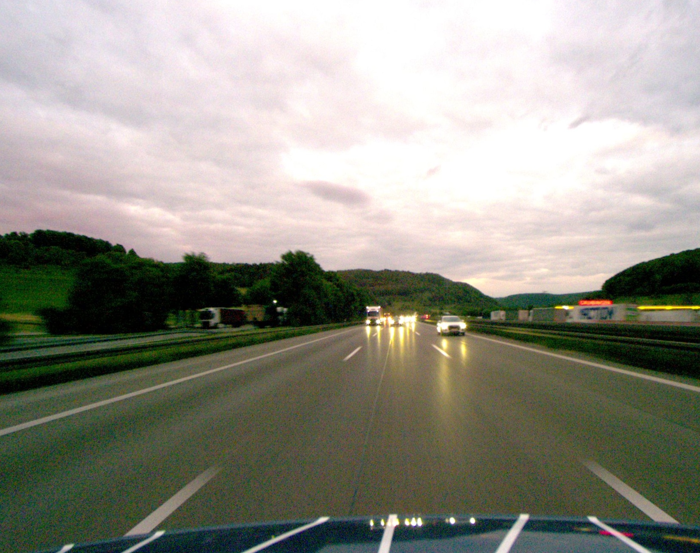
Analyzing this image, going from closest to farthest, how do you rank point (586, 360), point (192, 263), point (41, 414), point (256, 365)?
point (41, 414) → point (586, 360) → point (256, 365) → point (192, 263)

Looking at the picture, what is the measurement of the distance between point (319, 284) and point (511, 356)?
46.3 metres

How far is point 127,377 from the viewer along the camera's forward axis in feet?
41.5

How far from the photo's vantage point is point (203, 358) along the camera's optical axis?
18.1 meters

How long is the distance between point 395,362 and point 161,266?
225 ft

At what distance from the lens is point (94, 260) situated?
66.1 metres

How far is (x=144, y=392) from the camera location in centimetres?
983

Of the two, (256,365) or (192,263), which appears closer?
(256,365)

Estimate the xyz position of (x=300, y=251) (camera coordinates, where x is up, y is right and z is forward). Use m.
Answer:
(3.47, -6.90, 59.76)

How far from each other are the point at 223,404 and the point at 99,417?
6.72ft

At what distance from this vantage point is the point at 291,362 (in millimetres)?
14886

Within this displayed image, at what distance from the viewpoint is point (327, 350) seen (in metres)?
19.7

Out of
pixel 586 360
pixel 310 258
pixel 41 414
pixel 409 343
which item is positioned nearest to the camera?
pixel 41 414

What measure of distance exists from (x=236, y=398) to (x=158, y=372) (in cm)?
659

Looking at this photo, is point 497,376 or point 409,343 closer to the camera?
point 497,376

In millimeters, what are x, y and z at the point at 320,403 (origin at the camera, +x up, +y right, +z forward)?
(-2505, -549, 7566)

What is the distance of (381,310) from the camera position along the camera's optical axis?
252ft

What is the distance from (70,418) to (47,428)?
63 centimetres

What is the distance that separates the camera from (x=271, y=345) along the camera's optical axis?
80.9 ft

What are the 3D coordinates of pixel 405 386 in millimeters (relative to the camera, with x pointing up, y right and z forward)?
(-2587, 1342, 8832)

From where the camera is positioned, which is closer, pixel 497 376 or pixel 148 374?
pixel 497 376

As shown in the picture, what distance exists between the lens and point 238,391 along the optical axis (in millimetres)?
9264

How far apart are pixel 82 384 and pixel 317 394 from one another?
7543 mm
